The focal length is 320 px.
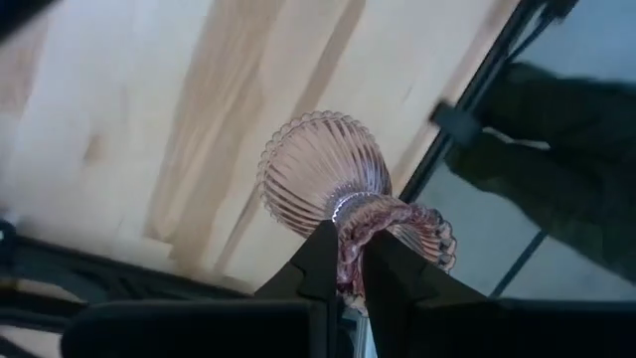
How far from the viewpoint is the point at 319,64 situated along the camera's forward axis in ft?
1.076

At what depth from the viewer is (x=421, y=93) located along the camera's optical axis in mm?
368

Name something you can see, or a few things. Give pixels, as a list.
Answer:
- pink glass holder [342,194]

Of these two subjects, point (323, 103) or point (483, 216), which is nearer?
point (323, 103)

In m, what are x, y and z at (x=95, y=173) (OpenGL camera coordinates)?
(-0.220, 0.008, -0.313)

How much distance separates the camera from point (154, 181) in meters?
0.331

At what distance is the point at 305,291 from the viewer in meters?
0.061

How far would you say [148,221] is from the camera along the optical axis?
345 millimetres

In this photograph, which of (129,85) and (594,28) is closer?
(129,85)

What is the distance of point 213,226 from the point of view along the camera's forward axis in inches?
14.44

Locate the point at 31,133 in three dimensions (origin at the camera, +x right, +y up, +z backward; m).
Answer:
(-0.260, 0.043, -0.287)

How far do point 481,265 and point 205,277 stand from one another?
1700 mm

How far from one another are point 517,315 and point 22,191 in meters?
0.405

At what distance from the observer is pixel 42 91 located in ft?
0.908

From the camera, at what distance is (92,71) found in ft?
0.921

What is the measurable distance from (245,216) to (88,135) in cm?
17.2

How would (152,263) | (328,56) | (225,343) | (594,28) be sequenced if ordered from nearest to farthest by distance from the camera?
1. (225,343)
2. (328,56)
3. (152,263)
4. (594,28)

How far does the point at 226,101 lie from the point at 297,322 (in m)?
0.313
